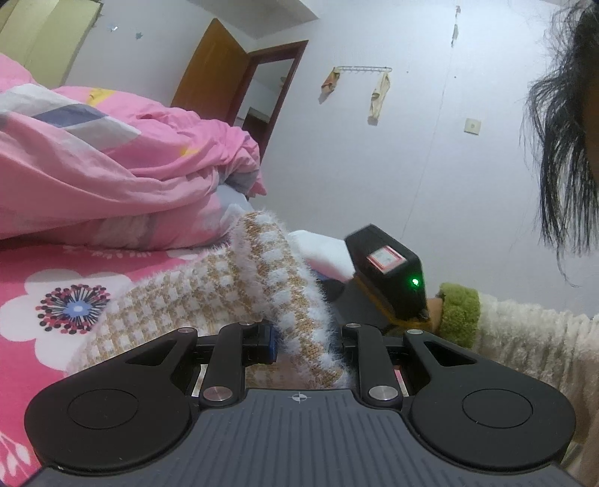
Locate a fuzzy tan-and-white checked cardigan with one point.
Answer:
(258,285)

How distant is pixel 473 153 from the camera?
3.442 ft

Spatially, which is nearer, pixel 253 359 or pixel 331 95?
pixel 253 359

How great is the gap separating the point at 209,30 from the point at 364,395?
7.951ft

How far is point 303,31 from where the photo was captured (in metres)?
1.81

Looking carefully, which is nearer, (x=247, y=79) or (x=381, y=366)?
(x=381, y=366)

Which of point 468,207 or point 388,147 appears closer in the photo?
point 468,207

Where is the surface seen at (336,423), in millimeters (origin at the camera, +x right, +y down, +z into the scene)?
(7, 37, 52)

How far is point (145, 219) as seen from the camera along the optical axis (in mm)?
529

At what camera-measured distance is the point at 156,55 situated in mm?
1605

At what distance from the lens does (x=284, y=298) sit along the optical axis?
110mm

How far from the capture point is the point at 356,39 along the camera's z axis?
4.866ft

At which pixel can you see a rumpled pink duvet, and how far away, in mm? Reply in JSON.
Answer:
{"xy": [112, 176], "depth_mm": 373}

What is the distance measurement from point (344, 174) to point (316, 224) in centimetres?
32.6

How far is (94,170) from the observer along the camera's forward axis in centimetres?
34.0

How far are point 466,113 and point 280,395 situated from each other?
144.8 centimetres

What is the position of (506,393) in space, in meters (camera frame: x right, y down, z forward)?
(0.052, 0.036, 0.050)

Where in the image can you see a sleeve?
[524,341]

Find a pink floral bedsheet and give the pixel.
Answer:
(34,296)

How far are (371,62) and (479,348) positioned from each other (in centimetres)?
171.9

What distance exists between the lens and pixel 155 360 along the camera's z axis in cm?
7.4
